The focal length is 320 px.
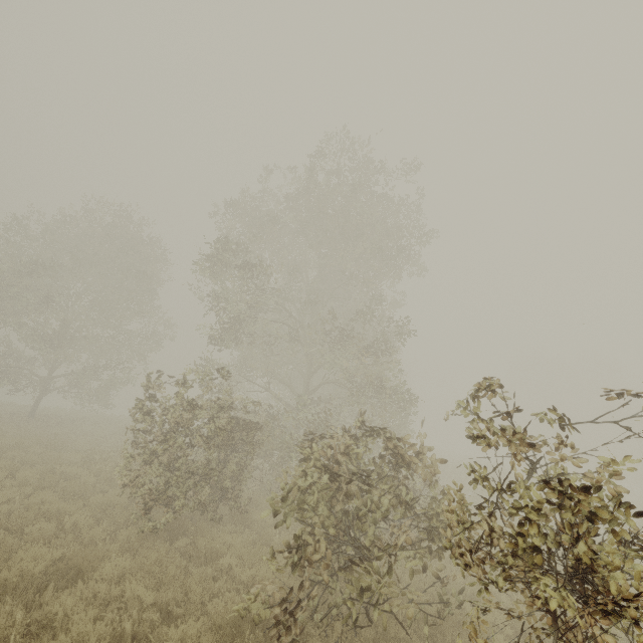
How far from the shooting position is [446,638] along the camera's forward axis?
18.3 ft

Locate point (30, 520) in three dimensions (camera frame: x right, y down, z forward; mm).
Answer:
(-6386, 4379, 7059)

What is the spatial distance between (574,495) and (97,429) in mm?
24311

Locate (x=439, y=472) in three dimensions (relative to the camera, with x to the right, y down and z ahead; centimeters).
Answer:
(196, 252, 535)

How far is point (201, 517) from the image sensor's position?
9242mm

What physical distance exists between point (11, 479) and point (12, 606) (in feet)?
24.1

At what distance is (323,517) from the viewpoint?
4793 millimetres

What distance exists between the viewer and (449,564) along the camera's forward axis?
887 cm

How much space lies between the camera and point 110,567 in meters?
5.62

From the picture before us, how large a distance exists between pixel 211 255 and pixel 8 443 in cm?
1158

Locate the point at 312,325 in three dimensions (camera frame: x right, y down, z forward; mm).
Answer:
(-495, 204, 18641)

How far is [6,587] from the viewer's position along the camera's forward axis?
16.3 feet

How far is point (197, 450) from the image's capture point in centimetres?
1330

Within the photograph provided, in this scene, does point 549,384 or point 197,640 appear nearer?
point 197,640

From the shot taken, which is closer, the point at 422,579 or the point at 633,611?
the point at 633,611

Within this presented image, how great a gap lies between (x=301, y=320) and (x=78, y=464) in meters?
11.8

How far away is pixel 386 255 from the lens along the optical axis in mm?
16328

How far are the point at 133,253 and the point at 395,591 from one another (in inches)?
931

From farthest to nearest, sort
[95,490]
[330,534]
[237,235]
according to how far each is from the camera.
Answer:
[237,235] > [95,490] > [330,534]

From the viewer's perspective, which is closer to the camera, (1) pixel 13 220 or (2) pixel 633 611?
(2) pixel 633 611

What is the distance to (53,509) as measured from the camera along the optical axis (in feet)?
24.7

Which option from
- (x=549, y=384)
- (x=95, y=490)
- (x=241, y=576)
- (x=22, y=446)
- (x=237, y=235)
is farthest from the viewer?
(x=549, y=384)
